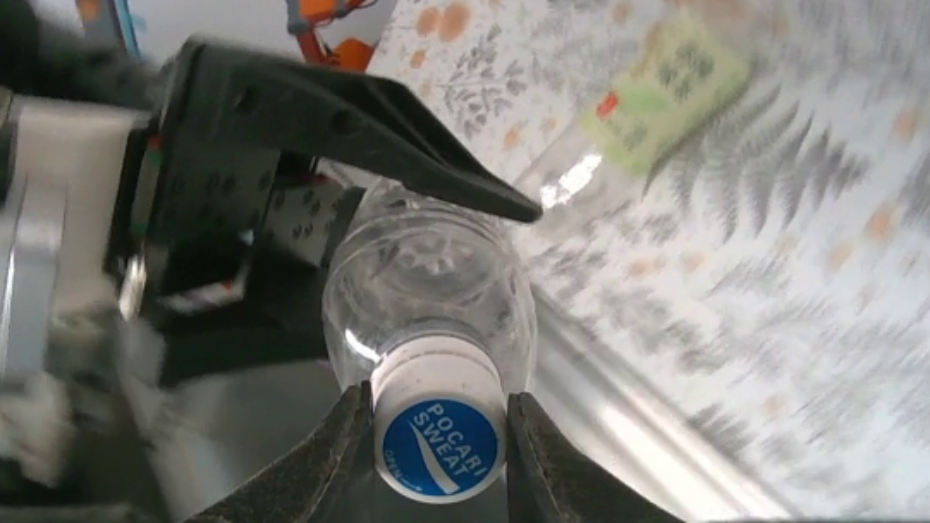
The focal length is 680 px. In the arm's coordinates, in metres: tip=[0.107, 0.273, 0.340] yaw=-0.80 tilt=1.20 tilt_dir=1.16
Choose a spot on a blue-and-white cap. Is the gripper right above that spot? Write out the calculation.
Blue-and-white cap: at (439, 441)
Where the gripper would land: (859, 421)
Offset right in the picture ~ 0.006 m, ignoring height (the point only appears left of the landing spot because of the viewpoint)
Offset up in the picture ~ -0.009 m
Picture right, in the arm's axes = (cos(yaw), sin(yaw)) = (cos(-0.80), sin(-0.80)) = (0.697, -0.717)
Picture up, in the arm's axes = (-sin(yaw), cos(yaw)) = (0.717, 0.697)
Move = offset right * picture right + offset up * picture up = 0.006 * (0.697, -0.717) + (-0.009) * (0.717, 0.697) = (-0.002, -0.011) m
Goal = tip + move = (0.107, 0.273) + (-0.002, -0.011) = (0.105, 0.262) m
Distance to move = sqrt((-0.002)**2 + (-0.011)**2) = 0.011 m
Lined up (within 0.02 m)? 0.011 < 0.02, so yes
